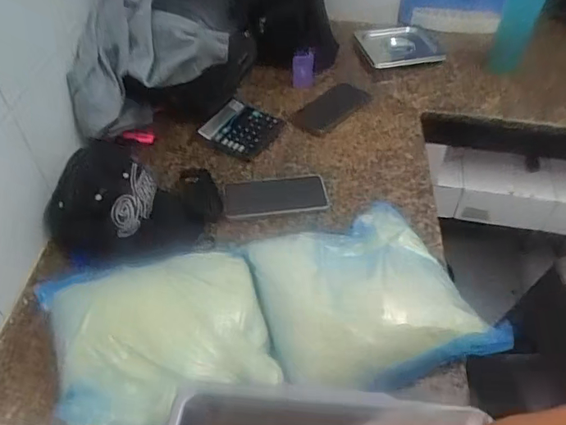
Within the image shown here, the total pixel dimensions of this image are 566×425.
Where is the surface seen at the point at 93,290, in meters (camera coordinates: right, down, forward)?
(-0.229, 0.094, 0.599)

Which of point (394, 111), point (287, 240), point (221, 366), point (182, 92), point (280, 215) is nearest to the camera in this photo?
point (221, 366)

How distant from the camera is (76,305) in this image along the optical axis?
1.968 feet

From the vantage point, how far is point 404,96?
1.013 meters

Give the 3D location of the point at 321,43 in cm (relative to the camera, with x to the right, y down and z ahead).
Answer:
(8.8, -38.2, 111.4)

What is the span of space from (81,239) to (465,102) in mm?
752

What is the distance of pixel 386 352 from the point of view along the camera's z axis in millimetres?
570

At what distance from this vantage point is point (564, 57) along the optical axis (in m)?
1.108

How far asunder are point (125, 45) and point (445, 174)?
0.697 metres

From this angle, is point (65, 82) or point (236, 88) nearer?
point (65, 82)

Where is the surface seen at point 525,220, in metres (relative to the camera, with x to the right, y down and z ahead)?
(0.552, 0.018, 1.124)

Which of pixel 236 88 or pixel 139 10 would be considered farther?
pixel 236 88

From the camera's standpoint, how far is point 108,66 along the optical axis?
2.751 ft

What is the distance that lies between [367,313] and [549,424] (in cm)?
23.9

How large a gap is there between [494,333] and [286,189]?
0.383 m

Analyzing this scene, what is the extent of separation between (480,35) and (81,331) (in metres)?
1.036

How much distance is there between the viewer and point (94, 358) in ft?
1.854

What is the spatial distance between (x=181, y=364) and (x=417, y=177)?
1.665ft

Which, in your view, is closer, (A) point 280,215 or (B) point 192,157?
(A) point 280,215

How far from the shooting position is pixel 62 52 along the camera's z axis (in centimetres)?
79.3

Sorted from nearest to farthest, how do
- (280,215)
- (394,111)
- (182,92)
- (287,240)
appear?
1. (287,240)
2. (280,215)
3. (182,92)
4. (394,111)

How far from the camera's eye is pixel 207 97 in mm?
913

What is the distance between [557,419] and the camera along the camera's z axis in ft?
1.216
